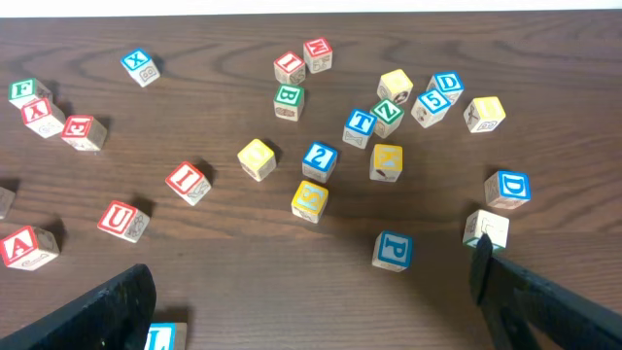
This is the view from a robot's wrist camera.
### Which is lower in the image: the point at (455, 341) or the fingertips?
the point at (455, 341)

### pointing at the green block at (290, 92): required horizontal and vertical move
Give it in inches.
left by 0.9 in, up by 0.1 in

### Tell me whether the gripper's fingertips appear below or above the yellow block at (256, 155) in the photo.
below

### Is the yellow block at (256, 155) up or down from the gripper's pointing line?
down

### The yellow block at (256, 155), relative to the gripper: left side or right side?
left

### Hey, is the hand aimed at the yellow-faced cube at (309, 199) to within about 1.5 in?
no

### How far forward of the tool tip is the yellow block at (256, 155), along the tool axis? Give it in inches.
9.8 in

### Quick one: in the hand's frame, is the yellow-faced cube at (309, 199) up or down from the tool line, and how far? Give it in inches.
down by 3.4 in

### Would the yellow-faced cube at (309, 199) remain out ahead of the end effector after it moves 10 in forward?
no

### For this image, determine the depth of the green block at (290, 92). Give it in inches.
15.0 in

